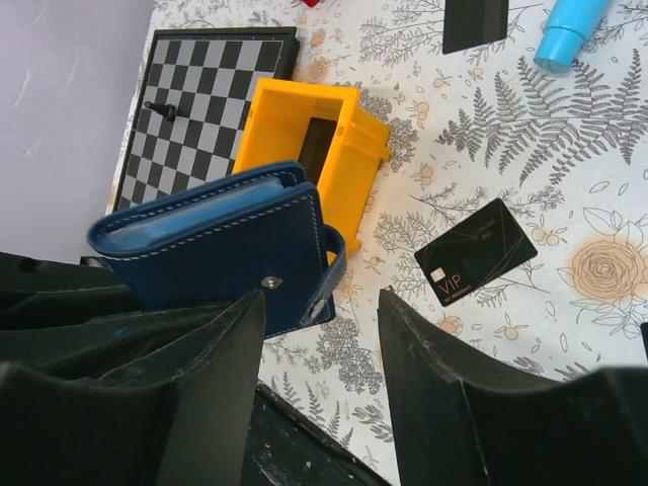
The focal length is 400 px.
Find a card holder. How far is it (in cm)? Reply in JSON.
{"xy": [230, 237], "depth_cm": 13.7}
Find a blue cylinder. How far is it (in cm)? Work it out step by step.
Location: (572, 22)
Endpoints: (548, 18), (587, 40)
Size in the image = √((587 - 548)² + (40 - 18)²) = 45 px
Real size ≈ 3.0 cm
Depth = focal length · real size / size in the image = 400 · 3.0 / 45 = 26.7 cm
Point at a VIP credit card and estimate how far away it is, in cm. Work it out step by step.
Location: (487, 245)
Endpoints: (428, 278), (519, 225)
Size in the image = √((519 - 428)² + (278 - 225)²) = 105 px
Real size ≈ 8.3 cm
Depth = focal length · real size / size in the image = 400 · 8.3 / 105 = 31.6 cm
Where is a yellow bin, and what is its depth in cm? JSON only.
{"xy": [285, 106], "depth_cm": 39.3}
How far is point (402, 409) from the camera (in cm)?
10.4
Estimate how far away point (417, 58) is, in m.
0.363
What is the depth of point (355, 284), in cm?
38.4
